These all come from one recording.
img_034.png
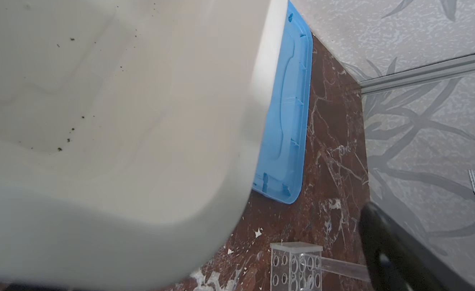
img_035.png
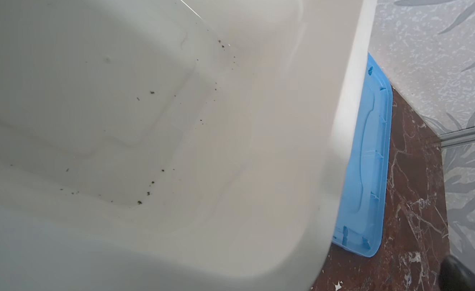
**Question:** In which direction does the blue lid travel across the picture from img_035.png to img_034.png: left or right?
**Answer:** Left.

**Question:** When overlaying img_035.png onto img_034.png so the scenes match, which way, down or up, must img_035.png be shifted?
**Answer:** Up.

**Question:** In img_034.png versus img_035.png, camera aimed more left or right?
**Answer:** Right.

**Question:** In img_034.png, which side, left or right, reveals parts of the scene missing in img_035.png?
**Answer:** Right.

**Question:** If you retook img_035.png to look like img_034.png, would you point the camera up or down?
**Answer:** Down.

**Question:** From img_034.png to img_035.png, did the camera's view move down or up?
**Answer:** Up.

